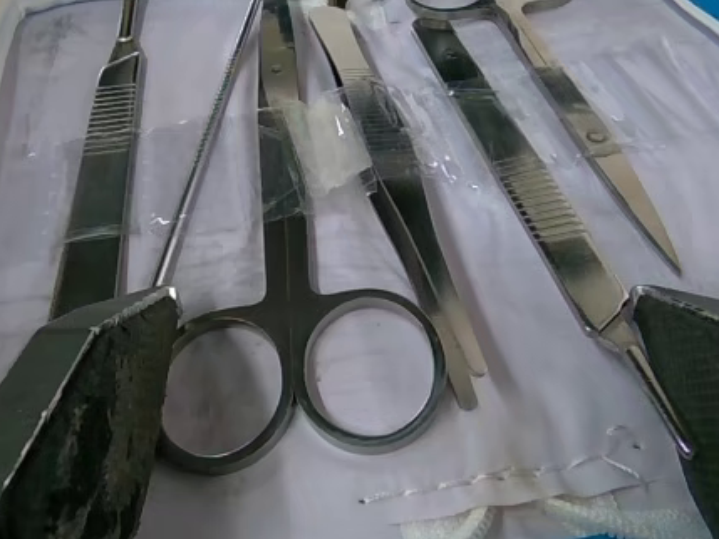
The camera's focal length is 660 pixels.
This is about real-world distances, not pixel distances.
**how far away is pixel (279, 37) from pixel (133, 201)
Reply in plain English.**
As the crow flies, pixel (133, 201) to pixel (279, 37) is 63 mm.

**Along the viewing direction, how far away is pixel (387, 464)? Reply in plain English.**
In this image, the depth of pixel (387, 464) is roughly 91 mm.

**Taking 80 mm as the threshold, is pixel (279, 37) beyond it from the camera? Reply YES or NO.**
YES

